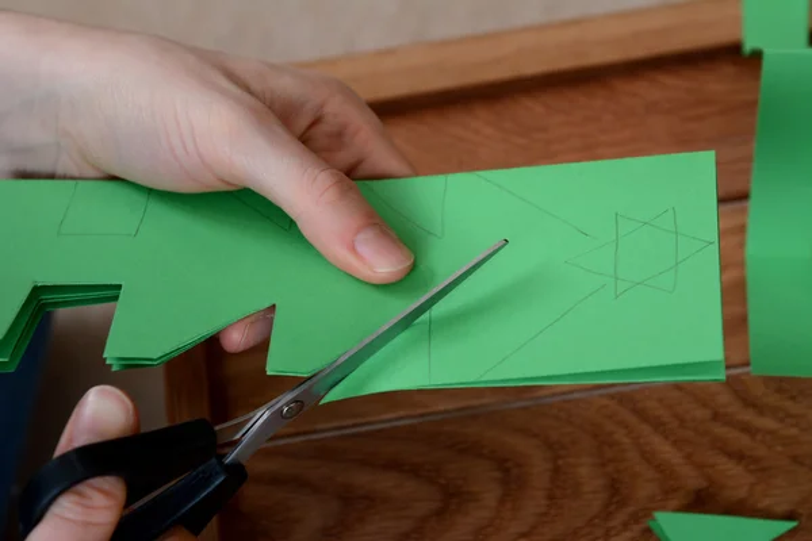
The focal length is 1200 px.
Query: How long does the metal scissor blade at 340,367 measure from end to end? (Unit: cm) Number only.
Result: 12.3
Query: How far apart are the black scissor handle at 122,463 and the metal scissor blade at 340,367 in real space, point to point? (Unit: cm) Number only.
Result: 7.9
